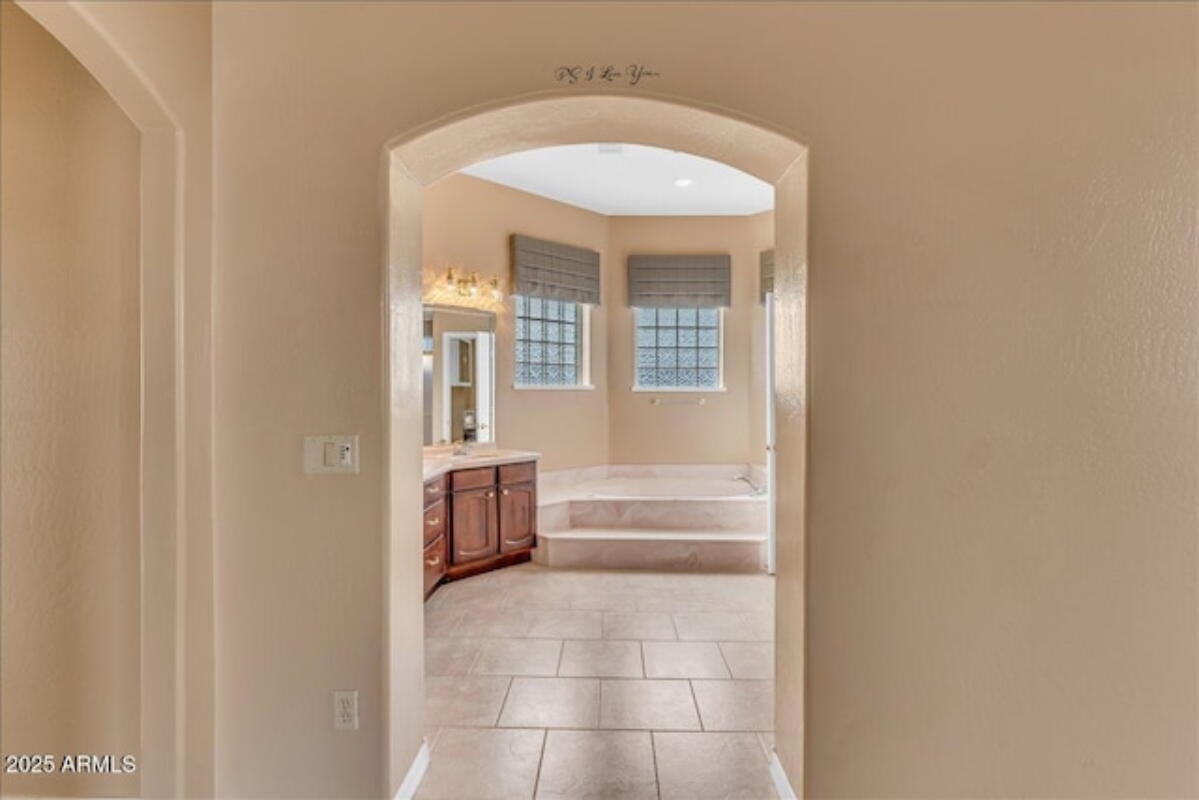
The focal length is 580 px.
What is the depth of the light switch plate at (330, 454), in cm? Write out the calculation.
Endpoints: (303, 454), (358, 454)
Physical size ≈ 16.7 cm
Size in the image = 358 - 303 = 55 px
Depth = focal length * physical size / size in the image = 580 * 16.7 / 55 = 176.1 cm
